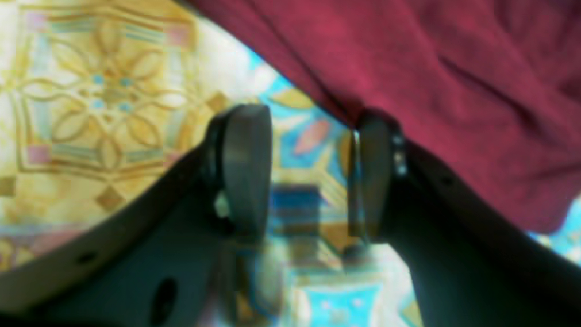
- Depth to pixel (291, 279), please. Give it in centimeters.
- ~12.6 centimetres
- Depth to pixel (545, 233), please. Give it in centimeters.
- ~13.3 centimetres
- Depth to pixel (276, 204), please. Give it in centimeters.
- ~12.3 centimetres
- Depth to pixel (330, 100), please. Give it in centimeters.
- ~11.9 centimetres
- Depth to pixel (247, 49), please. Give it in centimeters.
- ~11.4 centimetres
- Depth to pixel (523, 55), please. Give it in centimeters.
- ~12.3 centimetres
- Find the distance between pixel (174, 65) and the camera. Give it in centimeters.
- ~11.2 centimetres
